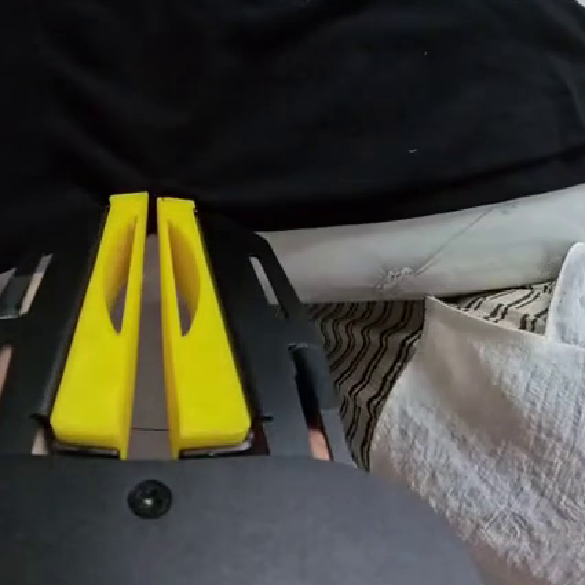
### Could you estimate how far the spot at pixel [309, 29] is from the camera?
7 in

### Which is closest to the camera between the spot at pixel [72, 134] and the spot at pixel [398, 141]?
the spot at pixel [72, 134]

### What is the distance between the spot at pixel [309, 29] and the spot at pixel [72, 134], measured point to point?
6 in

